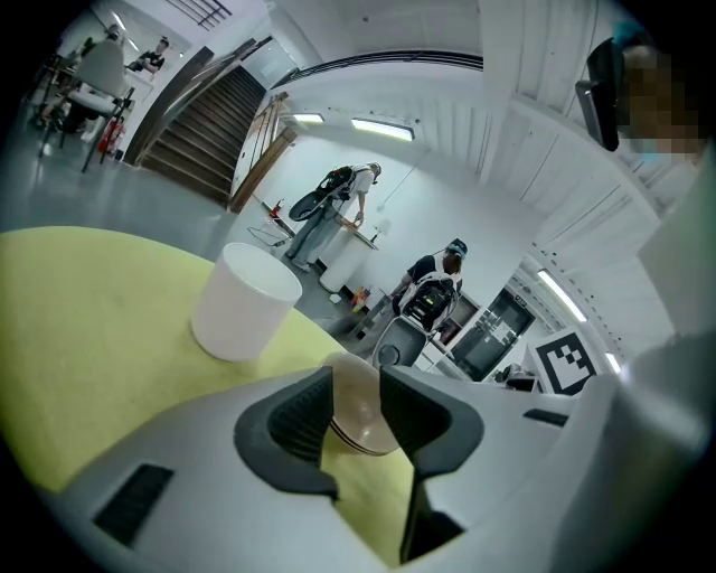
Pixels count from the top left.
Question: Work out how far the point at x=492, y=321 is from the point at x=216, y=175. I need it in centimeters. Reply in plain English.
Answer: Straight-line distance, the point at x=492, y=321 to the point at x=216, y=175: 579.4 cm.

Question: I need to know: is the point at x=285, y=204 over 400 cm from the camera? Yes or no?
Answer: no

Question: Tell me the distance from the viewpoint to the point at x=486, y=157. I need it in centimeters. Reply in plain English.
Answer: Along the camera's viewing axis, the point at x=486, y=157 is 128.1 cm out.

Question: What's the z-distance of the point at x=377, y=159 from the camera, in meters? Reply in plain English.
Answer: The depth of the point at x=377, y=159 is 2.369 m.

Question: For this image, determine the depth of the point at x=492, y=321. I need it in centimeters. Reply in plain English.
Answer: The point at x=492, y=321 is at a depth of 338.8 cm.

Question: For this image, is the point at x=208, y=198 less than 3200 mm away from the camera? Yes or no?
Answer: yes

